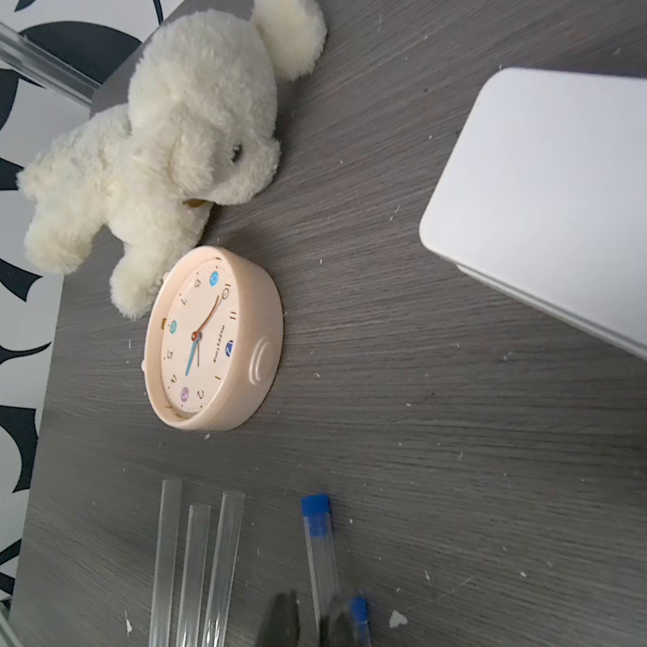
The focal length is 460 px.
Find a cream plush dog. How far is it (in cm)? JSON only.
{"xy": [183, 150], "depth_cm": 27.9}
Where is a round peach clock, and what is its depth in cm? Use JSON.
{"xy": [215, 317], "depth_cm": 30.8}
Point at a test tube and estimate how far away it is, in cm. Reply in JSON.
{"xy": [169, 504], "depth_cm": 36.9}
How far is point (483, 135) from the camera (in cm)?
17.0
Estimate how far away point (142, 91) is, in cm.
27.9
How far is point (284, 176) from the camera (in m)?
0.34
